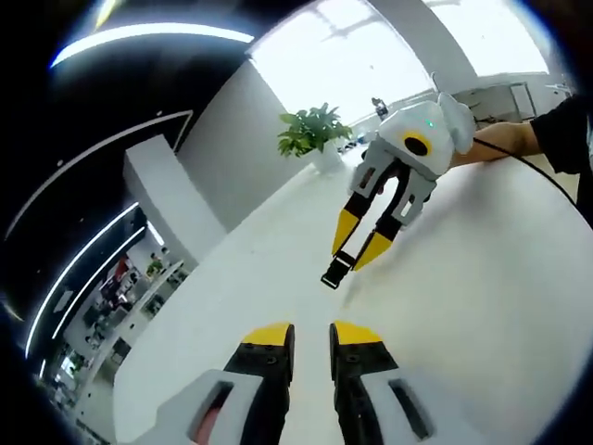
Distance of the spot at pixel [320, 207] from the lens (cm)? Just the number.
51.5
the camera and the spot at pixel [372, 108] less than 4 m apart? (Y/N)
Y
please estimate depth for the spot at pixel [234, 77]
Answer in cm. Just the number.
207.5
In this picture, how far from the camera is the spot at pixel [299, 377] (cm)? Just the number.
13.8
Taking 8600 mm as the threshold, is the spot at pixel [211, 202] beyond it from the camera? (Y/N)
N
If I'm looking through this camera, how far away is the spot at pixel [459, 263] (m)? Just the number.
0.136
